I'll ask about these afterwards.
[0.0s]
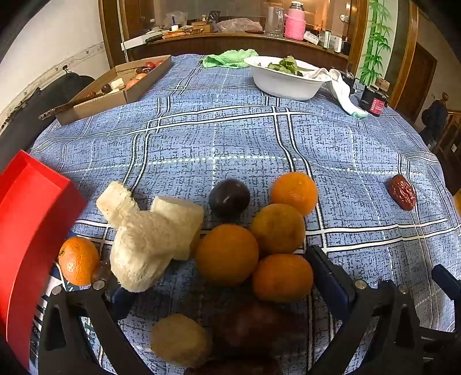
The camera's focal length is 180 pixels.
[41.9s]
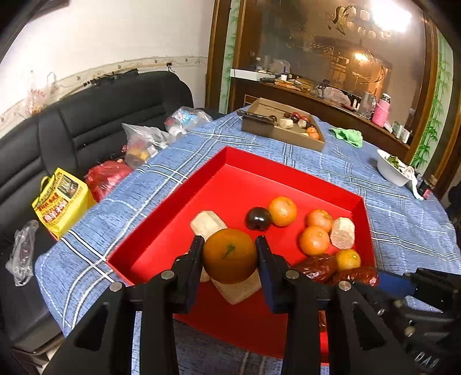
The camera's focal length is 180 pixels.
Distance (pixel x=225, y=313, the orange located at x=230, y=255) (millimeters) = 70
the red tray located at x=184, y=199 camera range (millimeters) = 203
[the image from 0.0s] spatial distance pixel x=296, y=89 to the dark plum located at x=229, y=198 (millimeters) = 214
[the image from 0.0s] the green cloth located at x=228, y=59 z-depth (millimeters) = 358
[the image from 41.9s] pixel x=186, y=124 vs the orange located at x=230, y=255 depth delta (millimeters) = 756
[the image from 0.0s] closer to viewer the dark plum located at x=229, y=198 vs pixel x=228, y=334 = pixel x=228, y=334
